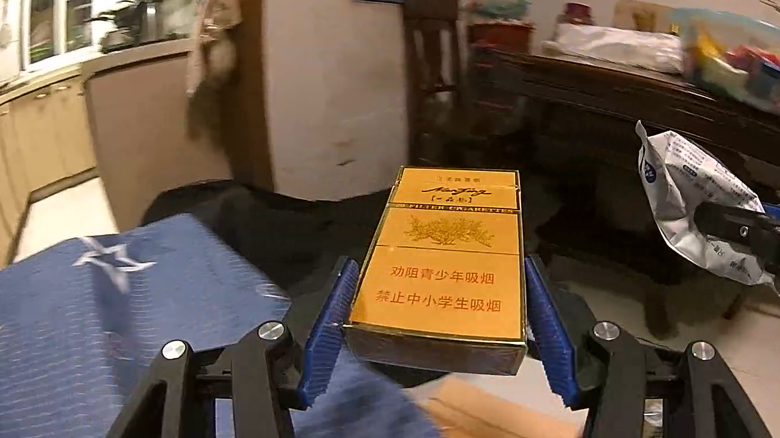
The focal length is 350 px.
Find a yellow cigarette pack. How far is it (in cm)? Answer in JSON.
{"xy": [449, 256], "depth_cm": 11.3}
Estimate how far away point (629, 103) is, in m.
0.509
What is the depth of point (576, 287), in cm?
106.5
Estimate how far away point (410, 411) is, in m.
0.263
